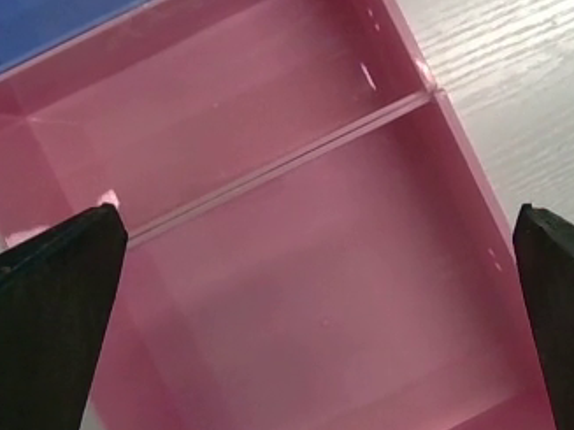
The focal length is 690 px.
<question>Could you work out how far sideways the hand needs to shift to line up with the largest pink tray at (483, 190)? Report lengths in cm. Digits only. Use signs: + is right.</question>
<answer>5.6</answer>
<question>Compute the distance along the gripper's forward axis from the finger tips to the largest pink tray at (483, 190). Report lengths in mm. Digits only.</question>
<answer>62</answer>
